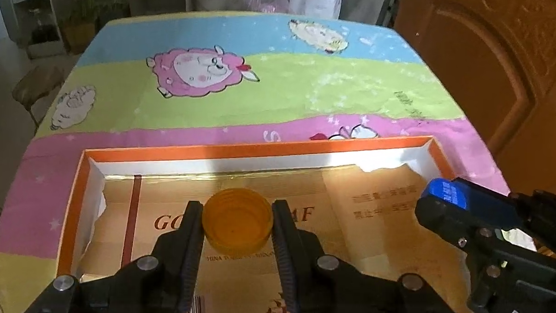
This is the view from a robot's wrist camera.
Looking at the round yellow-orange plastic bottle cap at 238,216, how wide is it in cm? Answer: 2.7 cm
